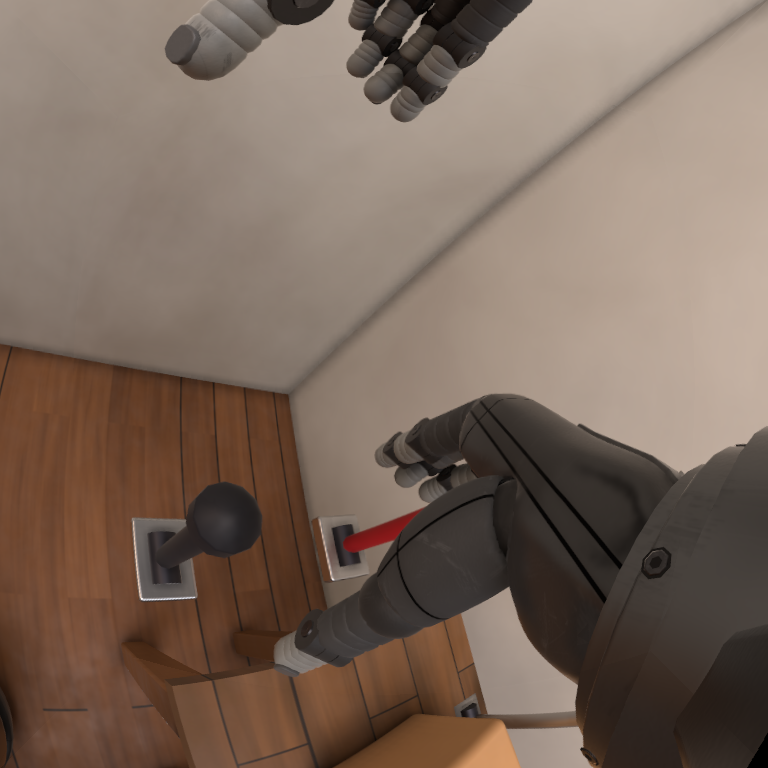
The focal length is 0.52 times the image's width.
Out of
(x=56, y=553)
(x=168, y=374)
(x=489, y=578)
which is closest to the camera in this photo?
(x=489, y=578)

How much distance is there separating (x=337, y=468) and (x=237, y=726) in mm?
712

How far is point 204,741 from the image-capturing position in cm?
16.6

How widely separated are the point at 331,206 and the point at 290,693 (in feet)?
2.11

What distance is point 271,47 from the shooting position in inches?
13.63

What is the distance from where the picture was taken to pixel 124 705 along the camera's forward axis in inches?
17.48

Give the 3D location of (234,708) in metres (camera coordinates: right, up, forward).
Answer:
(-0.103, -0.224, 0.194)

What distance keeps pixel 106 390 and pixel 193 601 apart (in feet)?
1.65

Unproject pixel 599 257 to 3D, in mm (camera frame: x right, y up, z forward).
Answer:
(322, 189, 511)

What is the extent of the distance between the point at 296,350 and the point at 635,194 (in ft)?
2.58

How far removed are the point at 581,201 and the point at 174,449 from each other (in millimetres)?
951

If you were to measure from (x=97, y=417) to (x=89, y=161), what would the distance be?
546 millimetres

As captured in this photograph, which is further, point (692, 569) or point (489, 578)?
point (489, 578)

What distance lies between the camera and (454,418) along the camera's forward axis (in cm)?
12.8

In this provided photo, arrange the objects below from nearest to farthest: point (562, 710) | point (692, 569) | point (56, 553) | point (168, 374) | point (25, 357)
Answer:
point (692, 569), point (562, 710), point (56, 553), point (25, 357), point (168, 374)

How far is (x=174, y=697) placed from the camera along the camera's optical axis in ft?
0.57

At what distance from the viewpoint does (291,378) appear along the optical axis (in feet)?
3.44

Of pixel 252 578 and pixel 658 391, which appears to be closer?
pixel 658 391

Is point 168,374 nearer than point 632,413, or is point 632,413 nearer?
point 632,413

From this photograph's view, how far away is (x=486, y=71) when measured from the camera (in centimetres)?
42.7

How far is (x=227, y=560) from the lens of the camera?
76.0 centimetres

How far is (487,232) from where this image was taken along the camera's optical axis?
67.6 centimetres

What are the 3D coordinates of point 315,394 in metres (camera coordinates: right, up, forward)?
(-0.177, -0.027, 1.012)
